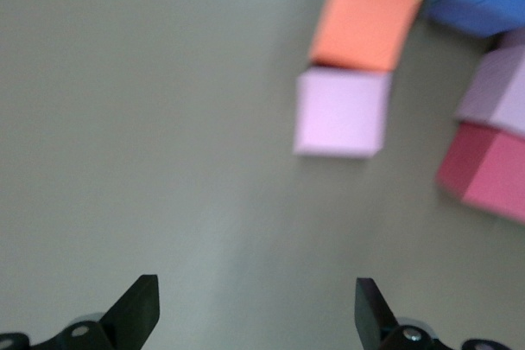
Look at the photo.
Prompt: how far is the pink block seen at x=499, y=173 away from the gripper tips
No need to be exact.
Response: 216 millimetres

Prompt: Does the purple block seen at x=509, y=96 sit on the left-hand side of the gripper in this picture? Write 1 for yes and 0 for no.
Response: 0

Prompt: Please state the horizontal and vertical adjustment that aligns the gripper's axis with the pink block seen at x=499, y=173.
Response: 184 millimetres to the right; 50 millimetres up

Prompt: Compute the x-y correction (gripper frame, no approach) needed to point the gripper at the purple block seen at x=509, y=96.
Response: 183 millimetres to the right; 109 millimetres up

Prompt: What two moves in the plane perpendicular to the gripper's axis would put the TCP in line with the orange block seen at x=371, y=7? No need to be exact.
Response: 77 millimetres to the right; 172 millimetres up

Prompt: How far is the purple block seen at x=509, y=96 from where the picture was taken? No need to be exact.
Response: 248 millimetres

